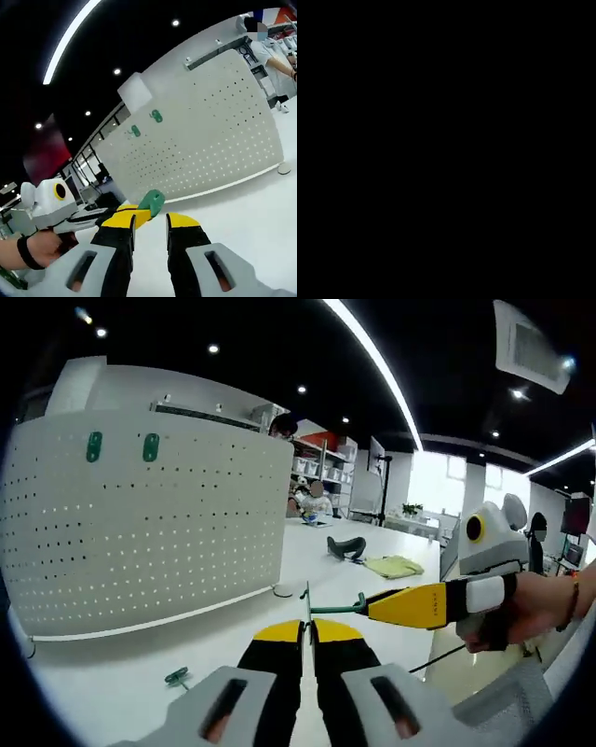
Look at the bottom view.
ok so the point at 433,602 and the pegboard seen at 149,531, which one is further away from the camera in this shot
the pegboard seen at 149,531
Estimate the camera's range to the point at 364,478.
527.1 centimetres
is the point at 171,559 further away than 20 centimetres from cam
yes
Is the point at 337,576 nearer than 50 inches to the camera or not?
yes
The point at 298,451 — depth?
388.2 centimetres
